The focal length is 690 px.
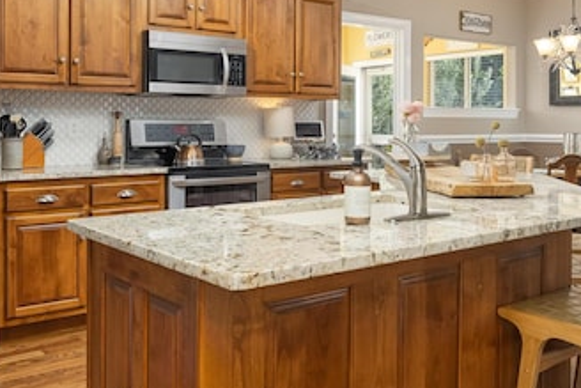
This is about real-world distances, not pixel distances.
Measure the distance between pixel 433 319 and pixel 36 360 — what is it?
2.29m

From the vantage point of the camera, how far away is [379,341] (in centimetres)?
189

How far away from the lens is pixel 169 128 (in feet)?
15.0

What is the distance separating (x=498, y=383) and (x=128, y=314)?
3.84 feet

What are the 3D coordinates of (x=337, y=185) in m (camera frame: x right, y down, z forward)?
(0.33, -0.07, 4.91)

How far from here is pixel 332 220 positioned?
2183 mm

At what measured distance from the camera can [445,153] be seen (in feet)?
20.9

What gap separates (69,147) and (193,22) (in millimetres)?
1112

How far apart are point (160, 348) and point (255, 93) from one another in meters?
3.15

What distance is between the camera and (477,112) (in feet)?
22.6

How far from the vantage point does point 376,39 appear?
8.26 m

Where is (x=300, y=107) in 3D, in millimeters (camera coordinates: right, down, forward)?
(78, -688, 5407)

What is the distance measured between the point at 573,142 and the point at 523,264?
4659 millimetres

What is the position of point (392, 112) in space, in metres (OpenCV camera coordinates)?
(0.93, -0.74, 6.22)

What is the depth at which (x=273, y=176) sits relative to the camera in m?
4.60

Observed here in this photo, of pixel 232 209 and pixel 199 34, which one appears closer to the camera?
pixel 232 209

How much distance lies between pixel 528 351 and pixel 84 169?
2.78 m

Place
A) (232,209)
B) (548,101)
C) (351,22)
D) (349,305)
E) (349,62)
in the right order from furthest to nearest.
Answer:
1. (349,62)
2. (548,101)
3. (351,22)
4. (232,209)
5. (349,305)

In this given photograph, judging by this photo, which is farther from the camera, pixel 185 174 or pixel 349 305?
pixel 185 174

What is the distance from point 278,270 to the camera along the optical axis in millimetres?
1453

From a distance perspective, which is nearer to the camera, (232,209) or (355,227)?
(355,227)

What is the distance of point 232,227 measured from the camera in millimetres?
1991

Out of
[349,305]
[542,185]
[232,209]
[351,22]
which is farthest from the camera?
[351,22]
